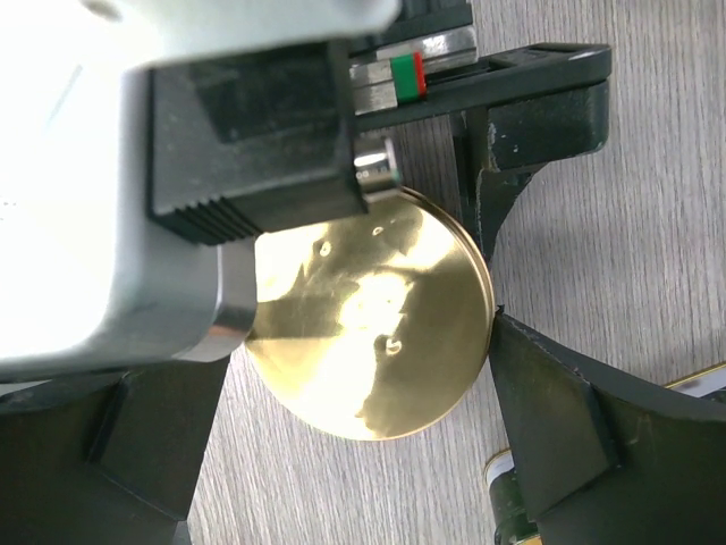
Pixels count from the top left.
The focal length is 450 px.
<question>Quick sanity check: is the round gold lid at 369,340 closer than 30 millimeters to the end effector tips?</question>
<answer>Yes.</answer>
